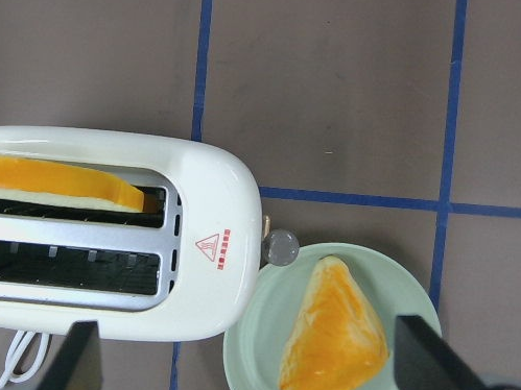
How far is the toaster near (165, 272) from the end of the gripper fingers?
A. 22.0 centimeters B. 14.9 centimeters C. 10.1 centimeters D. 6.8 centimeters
B
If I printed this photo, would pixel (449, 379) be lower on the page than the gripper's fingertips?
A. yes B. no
A
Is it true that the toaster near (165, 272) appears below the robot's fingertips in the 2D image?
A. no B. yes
A
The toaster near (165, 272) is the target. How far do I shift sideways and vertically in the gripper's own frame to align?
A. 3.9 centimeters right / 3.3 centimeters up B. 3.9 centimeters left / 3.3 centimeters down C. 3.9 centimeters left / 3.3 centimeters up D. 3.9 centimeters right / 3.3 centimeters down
B
